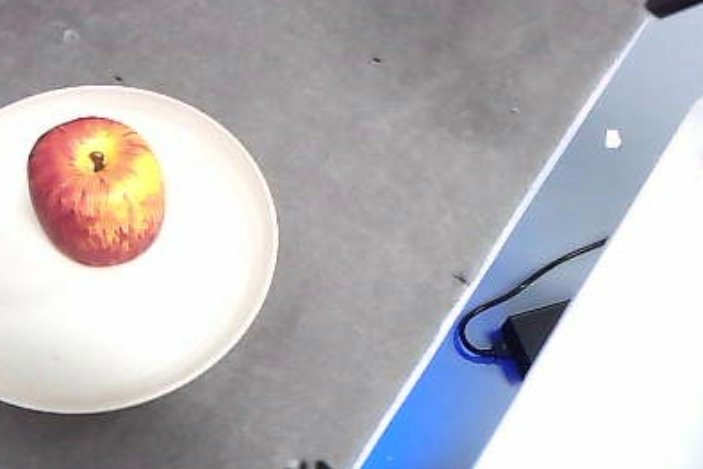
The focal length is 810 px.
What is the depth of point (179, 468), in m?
0.42
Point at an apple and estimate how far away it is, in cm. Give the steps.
Pixel: (93, 172)
Edges: (95, 118), (95, 264)
Span in the image = 264 - 118 = 146 px
True span ~ 7.7 cm
Distance = focal length * true span / span in the image = 810 * 7.7 / 146 = 42.7 cm
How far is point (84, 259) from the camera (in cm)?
44.5
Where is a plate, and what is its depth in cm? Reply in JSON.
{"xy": [47, 332], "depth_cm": 43.8}
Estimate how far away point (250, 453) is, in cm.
42.6
